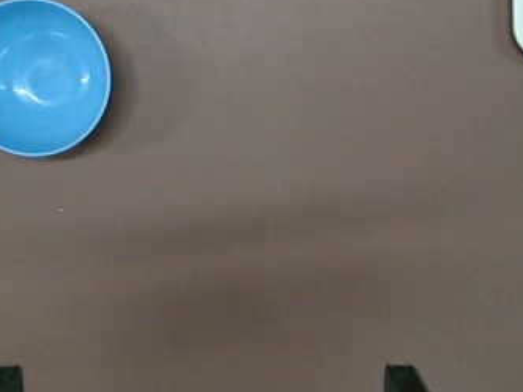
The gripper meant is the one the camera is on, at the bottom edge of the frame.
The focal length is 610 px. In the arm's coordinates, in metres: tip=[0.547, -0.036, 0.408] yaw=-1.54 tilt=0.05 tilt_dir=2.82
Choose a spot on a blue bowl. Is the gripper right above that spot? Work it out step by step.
Blue bowl: pixel (33, 76)
Spot straight below the gripper: (241, 155)
Error right in the image ≈ -0.185 m
Error up in the image ≈ 0.077 m
Image right, in the arm's axes = (cos(yaw), sin(yaw)) = (cos(-1.54), sin(-1.54)) = (0.031, -1.000)
Image up, in the arm's axes = (-sin(yaw), cos(yaw)) = (1.000, 0.031)
Move = error right * image right + error up * image up = -0.185 * (0.031, -1.000) + 0.077 * (1.000, 0.031) = (0.071, 0.187) m
Target = tip + move = (0.547, -0.036) + (0.071, 0.187) = (0.618, 0.151) m
Length of the move = sqrt(0.071^2 + 0.187^2) = 0.200 m
Lined up (within 0.02 m)? 0.200 >= 0.02, so no
